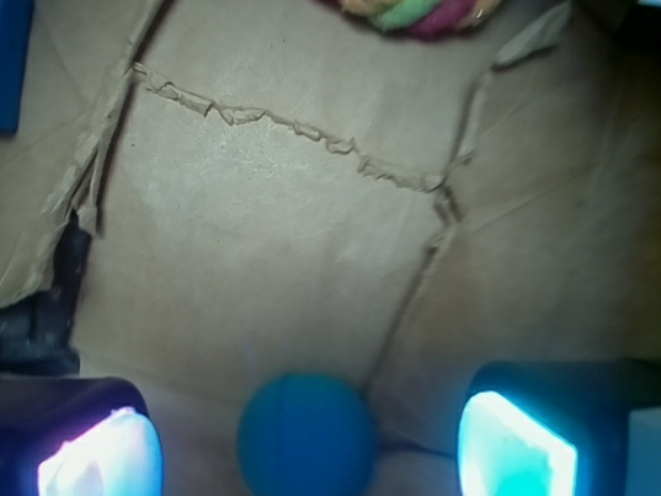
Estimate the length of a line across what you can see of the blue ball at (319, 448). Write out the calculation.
True size ≈ 3.8 cm
Edge pixels: (238, 448), (377, 448)
Size in pixels = 377 − 238 = 139 px
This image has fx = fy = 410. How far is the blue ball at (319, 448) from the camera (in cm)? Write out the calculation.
Depth = focal length × true size / size in pixels = 410 × 3.8 / 139 = 11.2 cm
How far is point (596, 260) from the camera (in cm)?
13.1
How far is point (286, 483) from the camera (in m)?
0.103
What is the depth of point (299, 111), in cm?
12.9
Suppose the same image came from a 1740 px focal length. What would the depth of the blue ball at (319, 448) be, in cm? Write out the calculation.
Depth = focal length × true size / size in pixels = 1740 × 3.8 / 139 = 47.6 cm
